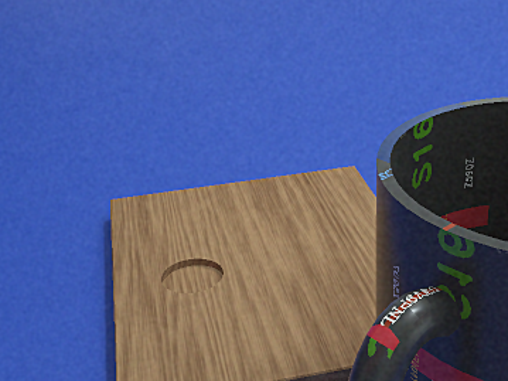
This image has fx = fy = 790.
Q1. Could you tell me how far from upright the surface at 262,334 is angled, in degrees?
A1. 90 degrees.

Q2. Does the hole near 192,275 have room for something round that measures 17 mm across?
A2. Yes.

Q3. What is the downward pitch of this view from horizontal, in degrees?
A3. 27 degrees.

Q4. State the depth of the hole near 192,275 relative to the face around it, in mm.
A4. 3 mm.

